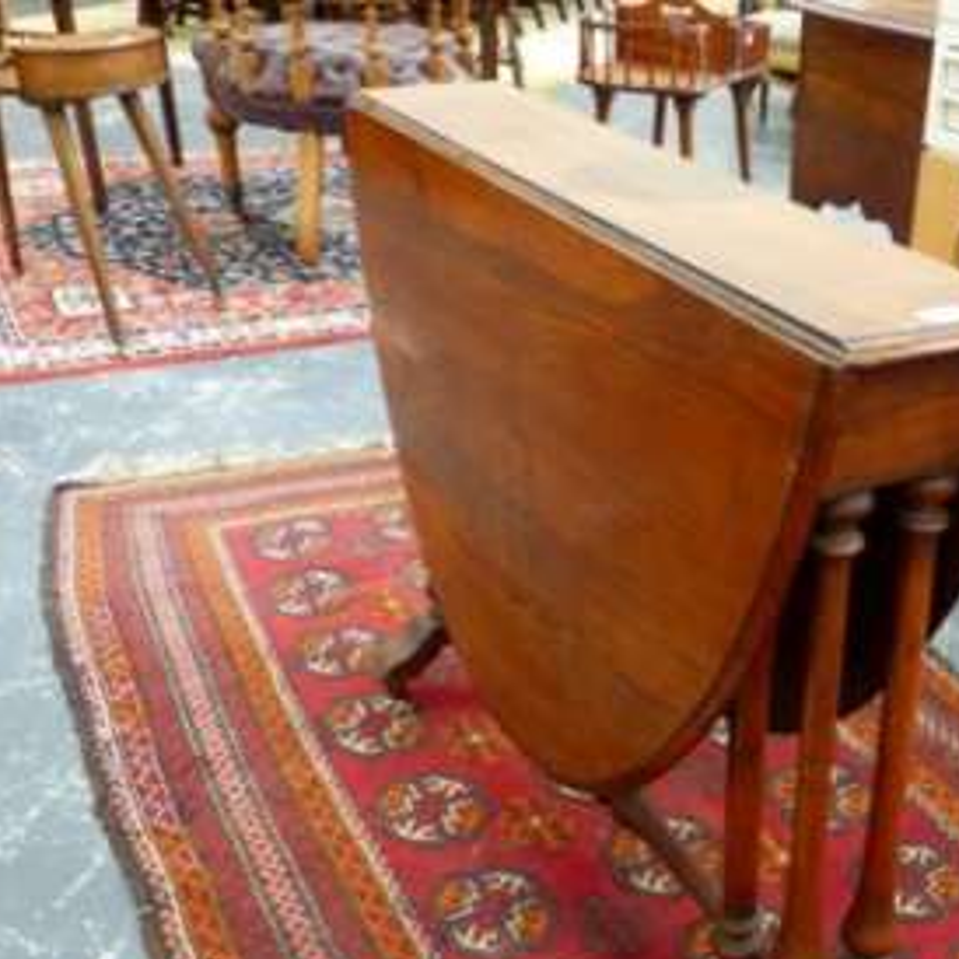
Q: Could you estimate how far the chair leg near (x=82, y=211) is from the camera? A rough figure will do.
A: 3.4 metres
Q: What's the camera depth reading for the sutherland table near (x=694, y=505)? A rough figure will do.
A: 1.7 metres
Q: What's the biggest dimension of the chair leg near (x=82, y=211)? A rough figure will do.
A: 0.4 metres
